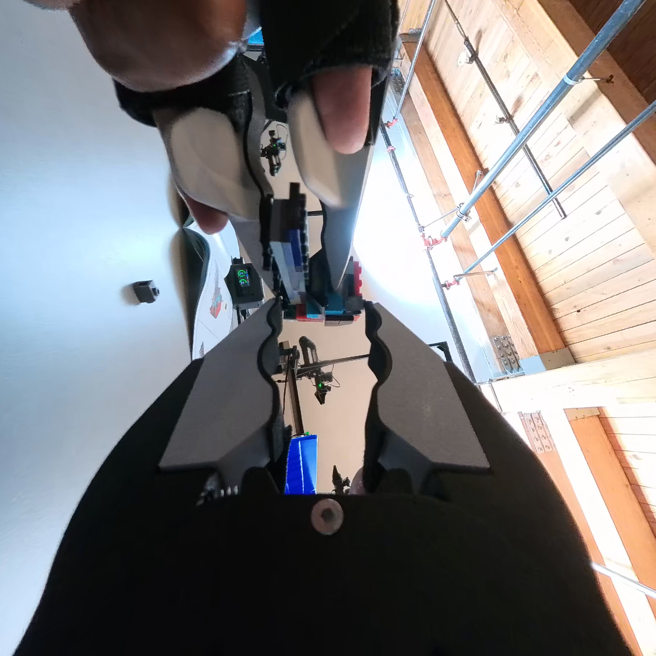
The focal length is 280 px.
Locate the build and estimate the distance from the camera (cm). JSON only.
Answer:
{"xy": [323, 309], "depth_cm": 14.6}

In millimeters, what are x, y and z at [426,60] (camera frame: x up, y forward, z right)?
(3603, 3709, 1333)

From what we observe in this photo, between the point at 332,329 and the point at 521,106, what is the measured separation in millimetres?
2832

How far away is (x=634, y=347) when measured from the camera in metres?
2.052

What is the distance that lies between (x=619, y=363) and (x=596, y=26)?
249.8 centimetres

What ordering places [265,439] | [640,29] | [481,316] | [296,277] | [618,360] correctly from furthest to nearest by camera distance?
[481,316] > [640,29] > [618,360] > [296,277] > [265,439]

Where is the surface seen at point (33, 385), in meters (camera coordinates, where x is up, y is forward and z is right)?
(-0.017, 0.080, -0.086)

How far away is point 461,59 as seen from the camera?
3099 millimetres

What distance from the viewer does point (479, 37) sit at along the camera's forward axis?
9.786 feet

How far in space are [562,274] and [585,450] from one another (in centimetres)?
150.5

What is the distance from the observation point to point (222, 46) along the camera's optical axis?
2.67 inches

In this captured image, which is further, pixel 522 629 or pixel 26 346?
pixel 26 346

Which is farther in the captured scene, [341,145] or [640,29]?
[640,29]

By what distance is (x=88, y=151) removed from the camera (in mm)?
125

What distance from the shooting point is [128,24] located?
64 millimetres

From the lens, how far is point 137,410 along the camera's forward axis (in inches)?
5.24

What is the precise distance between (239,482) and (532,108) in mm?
3765

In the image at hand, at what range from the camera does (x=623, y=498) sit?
7.131 ft
